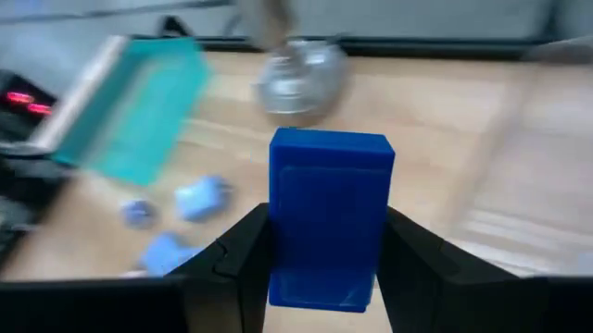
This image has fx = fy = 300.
[request] closest to cam between point column 467, row 127 and the dark blue rectangular plastic block at column 331, row 217?
[reply] The dark blue rectangular plastic block at column 331, row 217
[request] From the camera's point of view, how much farther is point column 427, row 45 than point column 360, row 179, in mm?
[reply] 301 millimetres
[request] How far does point column 450, row 178 lie from the point of view of this shot, in mm?
[reply] 312 millimetres
